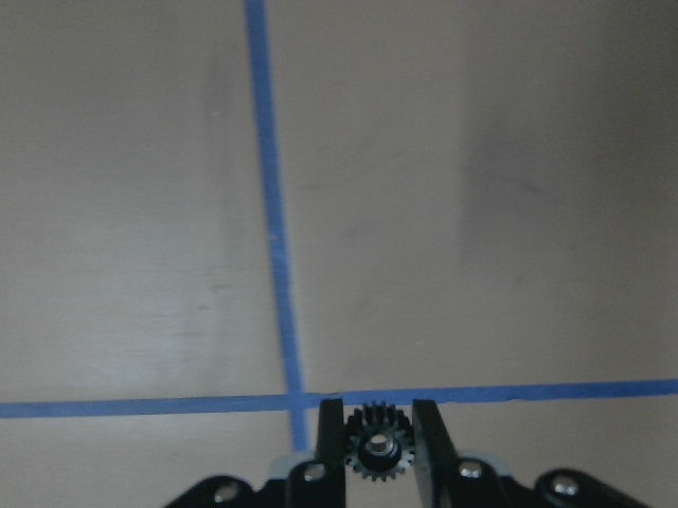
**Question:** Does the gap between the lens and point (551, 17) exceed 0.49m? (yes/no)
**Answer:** No

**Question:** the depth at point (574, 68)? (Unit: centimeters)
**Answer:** Roughly 24cm

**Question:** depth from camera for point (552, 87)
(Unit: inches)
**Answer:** Roughly 9in

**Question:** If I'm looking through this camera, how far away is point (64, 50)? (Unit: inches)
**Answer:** Roughly 9in

